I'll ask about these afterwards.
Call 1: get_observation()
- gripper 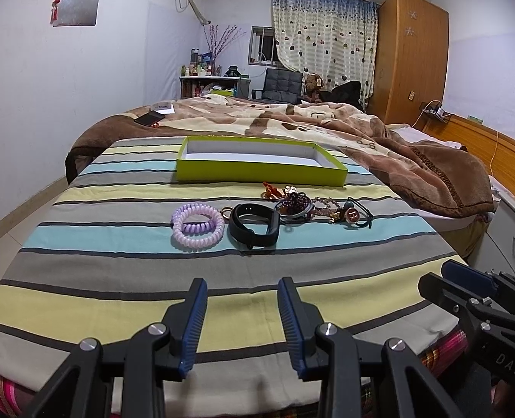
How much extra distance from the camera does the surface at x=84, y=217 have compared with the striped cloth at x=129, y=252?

0.03 meters.

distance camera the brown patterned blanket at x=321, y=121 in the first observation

1.23 meters.

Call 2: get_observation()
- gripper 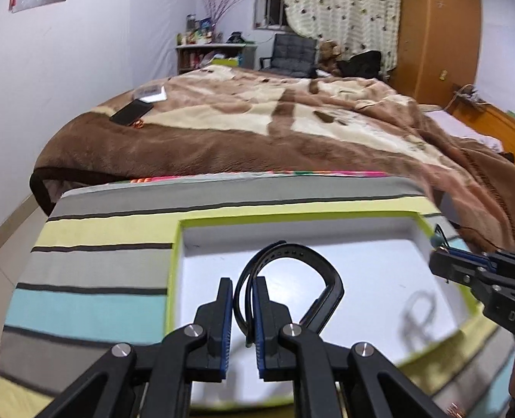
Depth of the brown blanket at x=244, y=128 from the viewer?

0.62 meters.

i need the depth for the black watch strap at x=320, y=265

0.13 meters.

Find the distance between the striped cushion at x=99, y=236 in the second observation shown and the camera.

0.21 meters.

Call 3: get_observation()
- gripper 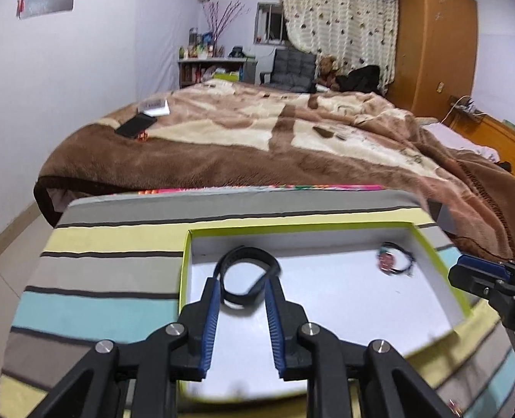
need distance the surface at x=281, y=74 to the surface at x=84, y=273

2.49 meters.

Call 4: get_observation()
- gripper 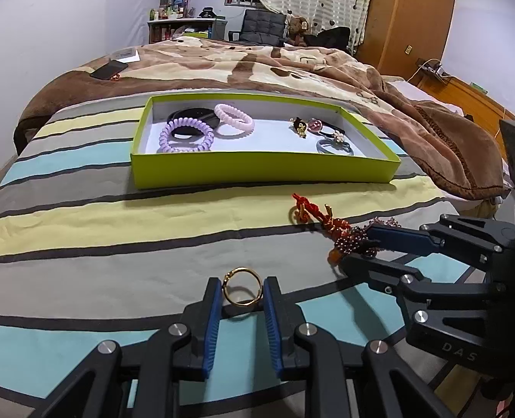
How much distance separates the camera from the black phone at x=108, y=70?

0.60 meters.

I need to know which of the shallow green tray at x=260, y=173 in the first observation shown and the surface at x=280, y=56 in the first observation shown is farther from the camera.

The surface at x=280, y=56 in the first observation shown.

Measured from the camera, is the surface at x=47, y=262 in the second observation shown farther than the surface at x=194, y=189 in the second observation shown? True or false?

False.

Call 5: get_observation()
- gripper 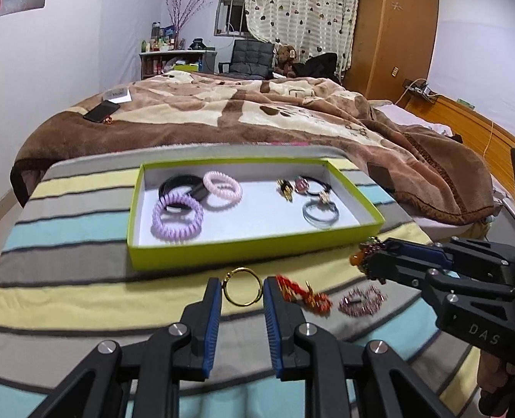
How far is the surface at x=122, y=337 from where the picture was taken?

0.14 meters.

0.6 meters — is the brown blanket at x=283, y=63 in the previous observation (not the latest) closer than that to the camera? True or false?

False.

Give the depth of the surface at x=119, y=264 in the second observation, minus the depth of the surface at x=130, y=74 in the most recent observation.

-1.65 meters.

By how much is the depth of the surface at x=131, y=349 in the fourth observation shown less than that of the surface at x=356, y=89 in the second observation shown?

1.05 meters.

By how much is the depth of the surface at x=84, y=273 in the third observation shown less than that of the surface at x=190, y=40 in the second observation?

1.74 meters.

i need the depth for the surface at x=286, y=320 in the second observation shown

0.08 meters.

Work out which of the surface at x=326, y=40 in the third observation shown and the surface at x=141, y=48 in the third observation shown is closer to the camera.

The surface at x=141, y=48 in the third observation shown.

